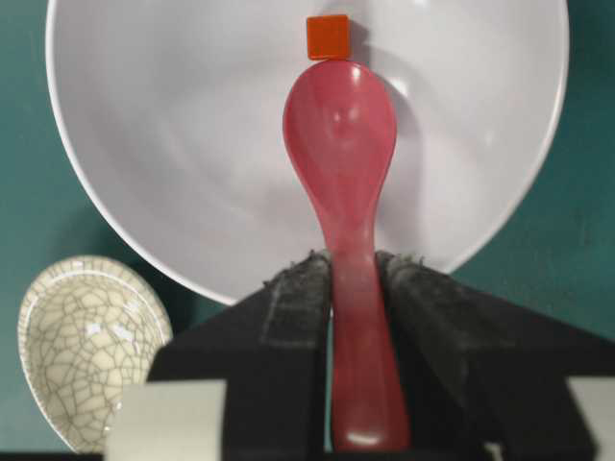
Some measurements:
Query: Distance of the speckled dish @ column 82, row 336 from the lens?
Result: Roughly 26.5 cm
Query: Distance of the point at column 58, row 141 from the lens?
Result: Roughly 25.7 cm
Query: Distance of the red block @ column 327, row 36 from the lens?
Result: Roughly 21.5 cm
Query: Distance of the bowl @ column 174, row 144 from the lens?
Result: Roughly 22.2 cm
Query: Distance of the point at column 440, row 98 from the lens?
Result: Roughly 22.1 cm
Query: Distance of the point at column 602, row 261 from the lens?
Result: Roughly 25.4 cm
